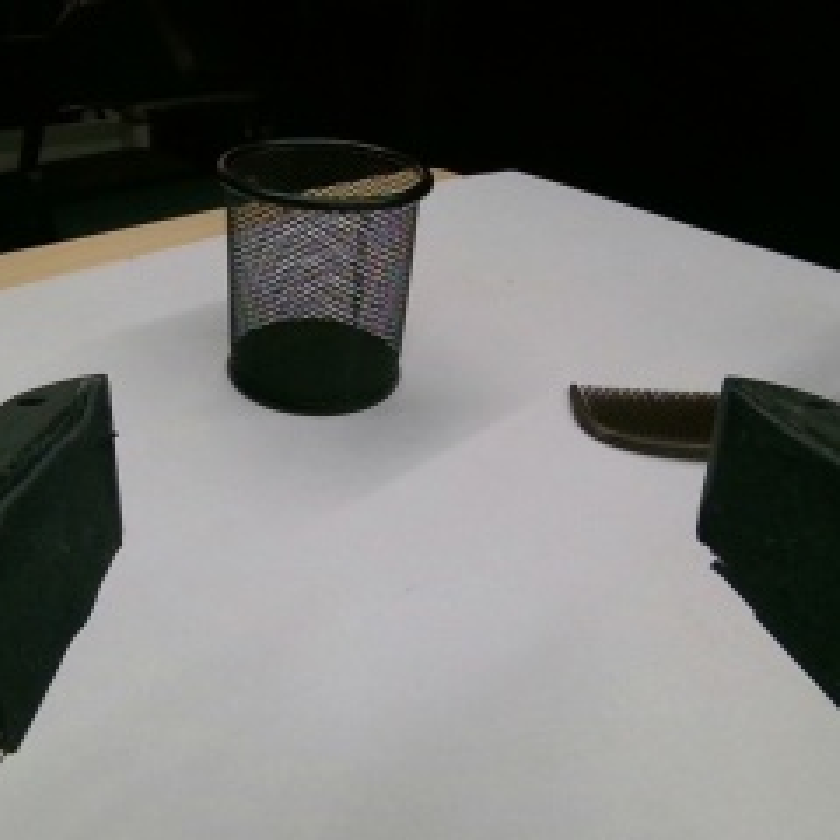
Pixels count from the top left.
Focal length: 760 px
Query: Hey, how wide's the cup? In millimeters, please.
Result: 75
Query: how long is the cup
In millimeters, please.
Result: 128
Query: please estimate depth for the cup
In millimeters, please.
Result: 310
